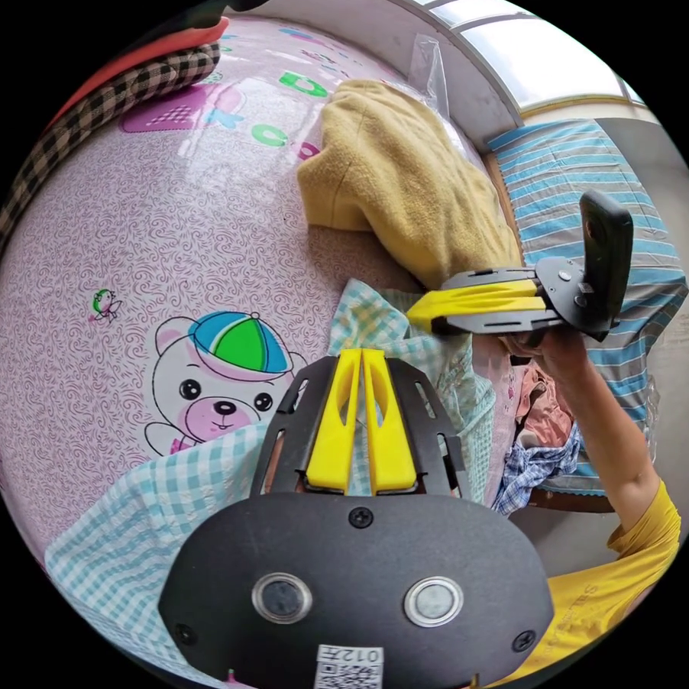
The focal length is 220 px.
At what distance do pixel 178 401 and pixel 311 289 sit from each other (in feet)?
0.467

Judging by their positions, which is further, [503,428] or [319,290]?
[503,428]

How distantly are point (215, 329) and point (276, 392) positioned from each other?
68 millimetres

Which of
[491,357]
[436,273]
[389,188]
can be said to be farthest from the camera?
[491,357]

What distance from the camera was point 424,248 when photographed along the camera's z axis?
0.653 feet

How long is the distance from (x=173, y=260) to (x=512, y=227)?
4.898ft

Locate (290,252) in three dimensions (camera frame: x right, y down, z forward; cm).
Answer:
(-5.0, -8.4, 18.5)

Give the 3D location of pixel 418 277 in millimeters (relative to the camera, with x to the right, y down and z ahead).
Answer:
(88, -82, 245)

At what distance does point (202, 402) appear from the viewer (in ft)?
0.432

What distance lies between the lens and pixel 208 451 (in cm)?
10.7

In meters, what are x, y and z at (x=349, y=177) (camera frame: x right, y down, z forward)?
(0.002, -0.133, 0.143)

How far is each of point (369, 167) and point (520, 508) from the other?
94.3 cm

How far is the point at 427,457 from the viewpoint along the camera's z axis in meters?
0.064

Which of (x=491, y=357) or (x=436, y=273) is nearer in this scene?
(x=436, y=273)

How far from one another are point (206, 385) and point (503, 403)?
706mm

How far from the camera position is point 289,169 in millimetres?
190

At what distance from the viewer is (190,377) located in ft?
0.422

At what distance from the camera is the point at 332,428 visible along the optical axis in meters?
0.077

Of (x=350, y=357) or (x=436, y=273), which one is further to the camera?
(x=436, y=273)

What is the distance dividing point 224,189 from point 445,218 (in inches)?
8.89

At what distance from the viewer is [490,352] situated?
1.450 feet

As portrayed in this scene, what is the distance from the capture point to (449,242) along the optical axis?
21.5 cm

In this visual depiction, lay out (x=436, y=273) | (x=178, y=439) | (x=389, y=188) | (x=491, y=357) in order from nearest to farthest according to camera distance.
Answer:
(x=178, y=439) → (x=389, y=188) → (x=436, y=273) → (x=491, y=357)
